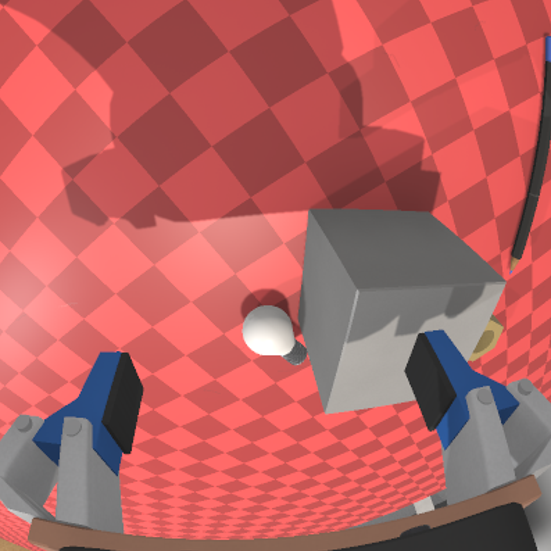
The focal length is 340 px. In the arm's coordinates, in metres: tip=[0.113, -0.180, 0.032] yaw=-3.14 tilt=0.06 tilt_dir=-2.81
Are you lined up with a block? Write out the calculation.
Block: pixel (385, 300)
Going straight down, the gripper lands at: (253, 245)
Gap right in the image ≈ 0.034 m
Gap up in the image ≈ 0.011 m (measured parallel to the ground, though from here the point appears below the landing spot)
Image right, in the arm's axes = (cos(yaw), sin(yaw)) = (cos(-3.14), sin(-3.14)) = (-1.000, -0.002)
Image up, in the arm's axes = (-sin(yaw), cos(yaw)) = (0.002, -1.000)
Move = gap right × image right + gap up × image up = 0.034 × (-1.000, -0.002) + 0.011 × (0.002, -1.000) = (-0.034, -0.011) m
New position = tip + move = (0.113, -0.180) + (-0.034, -0.011) = (0.079, -0.191) m
Distance to move = √((-0.034)² + (-0.011)²) = 0.036 m
Lined up (within 0.02 m)? 0.036 ≥ 0.02, so no
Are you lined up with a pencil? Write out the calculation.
Pencil: pixel (540, 149)
Going straight down, the gripper lands at: (253, 245)
Gap right in the image ≈ 0.154 m
Gap up in the image ≈ 0.054 m
Image right, in the arm's axes = (cos(yaw), sin(yaw)) = (cos(-3.14), sin(-3.14)) = (-1.000, -0.002)
Image up, in the arm's axes = (-sin(yaw), cos(yaw)) = (0.002, -1.000)
Move = gap right × image right + gap up × image up = 0.154 × (-1.000, -0.002) + 0.054 × (0.002, -1.000) = (-0.154, -0.054) m
New position = tip + move = (0.113, -0.180) + (-0.154, -0.054) = (-0.041, -0.234) m
Distance to move = √((-0.154)² + (-0.054)²) = 0.163 m
Lined up (within 0.02 m)? 0.163 ≥ 0.02, so no
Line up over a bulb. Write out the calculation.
Bulb: pixel (272, 335)
Going straight down, the gripper lands at: (253, 245)
Gap right in the image ≈ 0.005 m
Gap up in the image ≈ -0.034 m
Image right, in the arm's axes = (cos(yaw), sin(yaw)) = (cos(-3.14), sin(-3.14)) = (-1.000, -0.002)
Image up, in the arm's axes = (-sin(yaw), cos(yaw)) = (0.002, -1.000)
Move = gap right × image right + gap up × image up = 0.005 × (-1.000, -0.002) + (-0.034) × (0.002, -1.000) = (-0.005, 0.034) m
New position = tip + move = (0.113, -0.180) + (-0.005, 0.034) = (0.108, -0.146) m
Distance to move = √((-0.005)² + 0.034²) = 0.034 m
Lined up already (within 0.02 m)? 0.034 ≥ 0.02, so no
